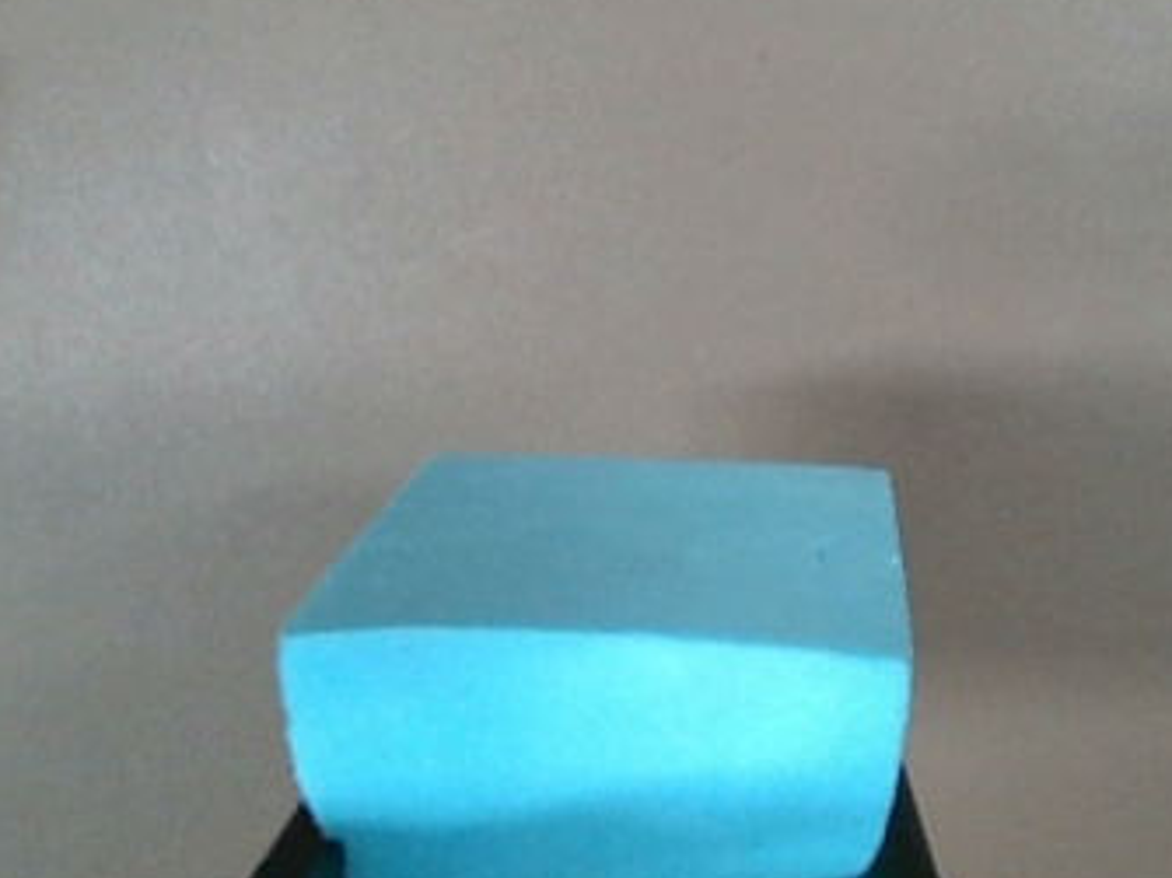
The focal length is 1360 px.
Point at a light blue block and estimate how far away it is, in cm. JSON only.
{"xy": [599, 690], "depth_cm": 12.6}
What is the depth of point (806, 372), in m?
0.264
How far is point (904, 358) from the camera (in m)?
0.262
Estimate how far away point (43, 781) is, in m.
0.288
